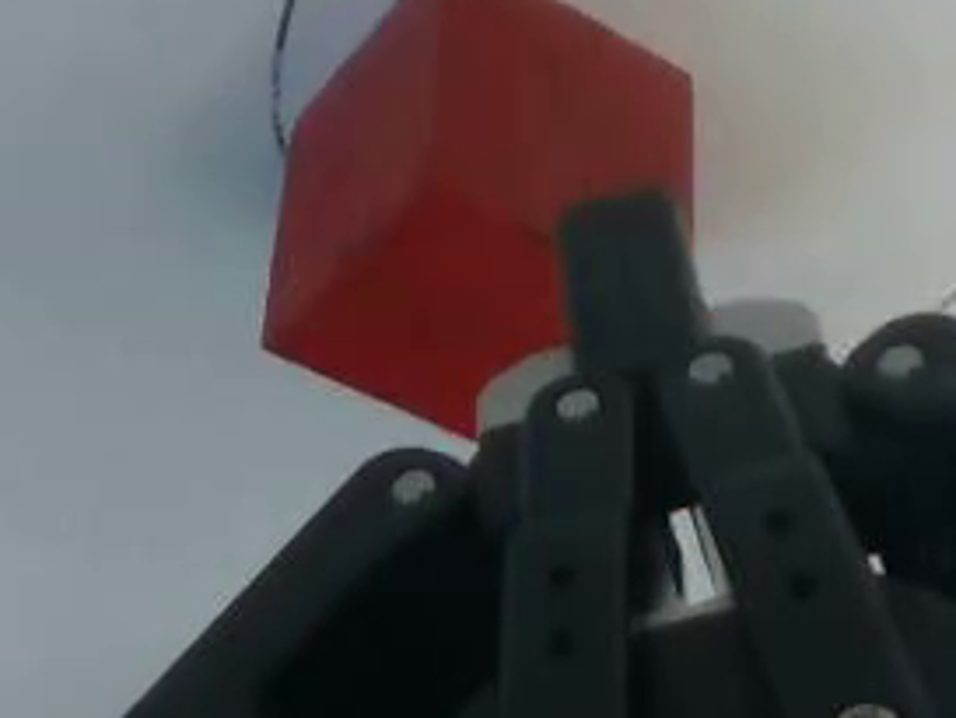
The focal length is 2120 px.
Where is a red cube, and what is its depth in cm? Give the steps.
Position in the image: (488, 113)
Endpoints: (368, 392), (581, 14)
Span in the image = √((581 - 368)² + (392 - 14)²) = 434 px
Actual span ≈ 6.7 cm
Depth = focal length × actual span / span in the image = 2120 × 6.7 / 434 = 32.7 cm
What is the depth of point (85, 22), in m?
0.343
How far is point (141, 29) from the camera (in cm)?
34.3
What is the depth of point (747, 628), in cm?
14.5
